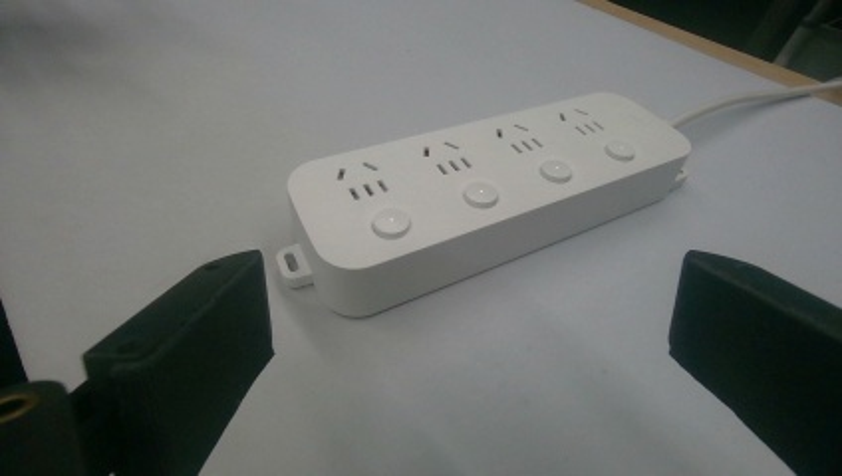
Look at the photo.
the power strip at pixel (425,207) max extent	8 inches
sensor-to-power strip at pixel (425,207) distance	7 inches
